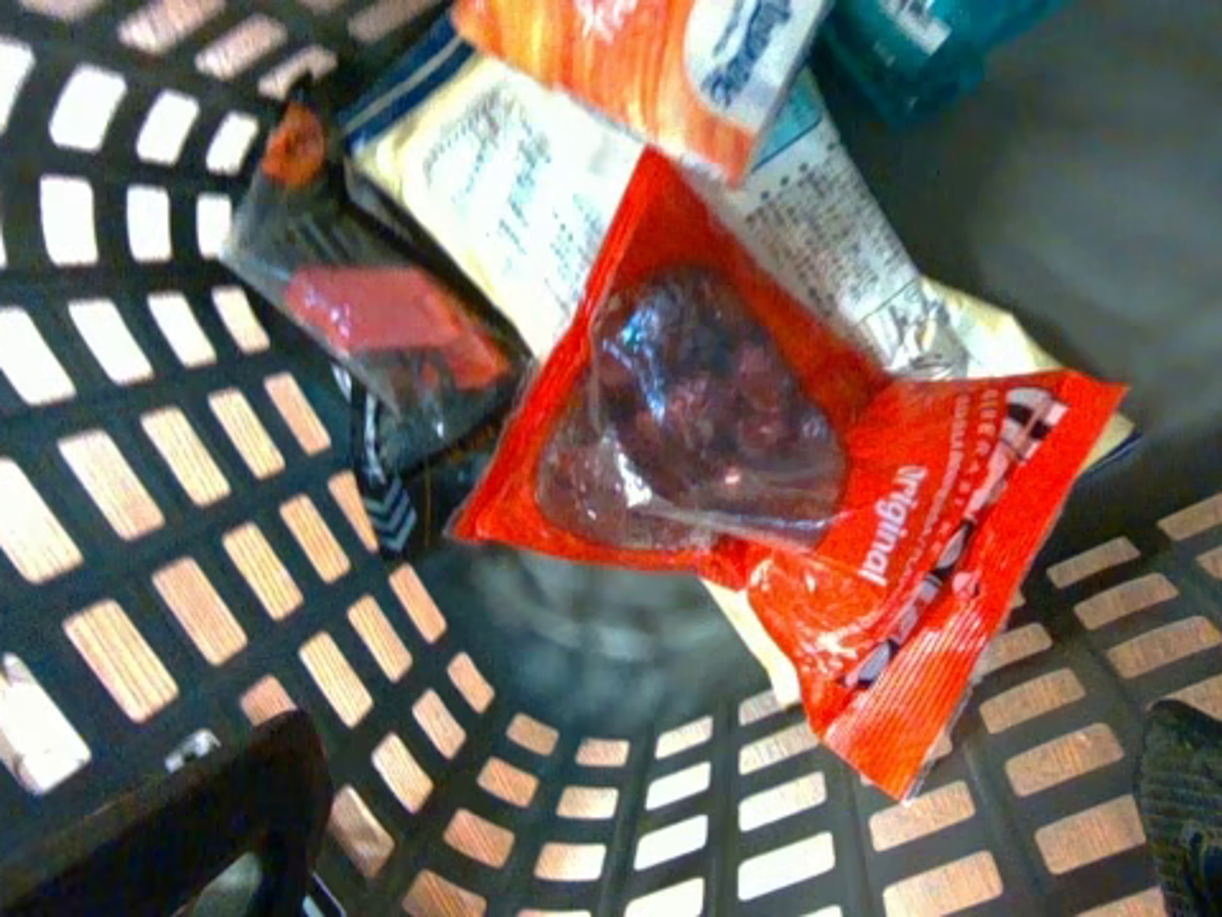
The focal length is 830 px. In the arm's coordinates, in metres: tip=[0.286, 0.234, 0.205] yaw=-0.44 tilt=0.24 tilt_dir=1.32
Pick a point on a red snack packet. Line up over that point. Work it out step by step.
Red snack packet: pixel (721, 454)
Where the gripper would land: (753, 513)
Offset right in the image ≈ -0.008 m
Offset up in the image ≈ 0.012 m
Image right, in the arm's axes = (cos(yaw), sin(yaw)) = (cos(-0.44), sin(-0.44)) = (0.905, -0.426)
Image up, in the arm's axes = (-sin(yaw), cos(yaw)) = (0.426, 0.905)
Move = offset right × image right + offset up × image up = -0.008 × (0.905, -0.426) + 0.012 × (0.426, 0.905) = (-0.002, 0.014) m
Target = tip + move = (0.286, 0.234) + (-0.002, 0.014) = (0.284, 0.248) m
Length of the move = √((-0.002)² + 0.014²) = 0.014 m
Lined up to begin with (within 0.02 m)? 0.014 < 0.02, so yes
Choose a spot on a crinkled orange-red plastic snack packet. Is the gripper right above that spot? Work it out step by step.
Crinkled orange-red plastic snack packet: pixel (681, 64)
Where the gripper would land: (753, 513)
Offset right in the image ≈ -0.018 m
Offset up in the image ≈ 0.099 m
Image right, in the arm's axes = (cos(yaw), sin(yaw)) = (cos(-0.44), sin(-0.44)) = (0.905, -0.426)
Image up, in the arm's axes = (-sin(yaw), cos(yaw)) = (0.426, 0.905)
Move = offset right × image right + offset up × image up = -0.018 × (0.905, -0.426) + 0.099 × (0.426, 0.905) = (0.026, 0.097) m
Target = tip + move = (0.286, 0.234) + (0.026, 0.097) = (0.312, 0.331) m
Length of the move = √(0.026² + 0.097²) = 0.100 m
Lined up (within 0.02 m)? 0.100 ≥ 0.02, so no
